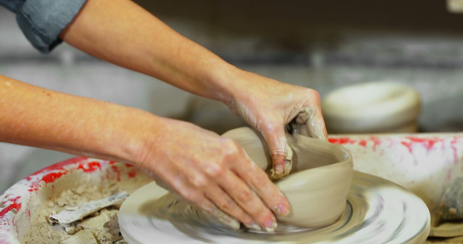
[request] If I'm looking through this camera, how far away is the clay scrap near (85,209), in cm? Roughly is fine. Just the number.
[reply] 90
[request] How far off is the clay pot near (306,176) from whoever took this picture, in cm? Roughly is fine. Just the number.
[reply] 75
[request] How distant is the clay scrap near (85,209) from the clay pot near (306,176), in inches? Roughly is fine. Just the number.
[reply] 11
